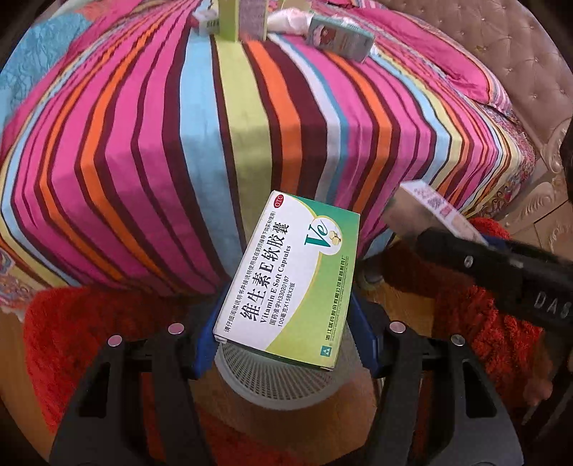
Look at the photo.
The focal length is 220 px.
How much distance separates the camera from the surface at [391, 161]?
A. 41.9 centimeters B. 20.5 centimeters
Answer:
B
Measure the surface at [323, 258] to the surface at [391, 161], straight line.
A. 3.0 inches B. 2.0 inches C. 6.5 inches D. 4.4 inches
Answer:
C
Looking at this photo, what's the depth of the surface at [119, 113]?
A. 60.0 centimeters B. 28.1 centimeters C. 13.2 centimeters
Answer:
C
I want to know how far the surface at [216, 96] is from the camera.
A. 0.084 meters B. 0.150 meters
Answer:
B
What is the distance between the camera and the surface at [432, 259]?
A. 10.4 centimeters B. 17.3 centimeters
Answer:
A
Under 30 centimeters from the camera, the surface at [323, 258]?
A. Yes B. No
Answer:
A
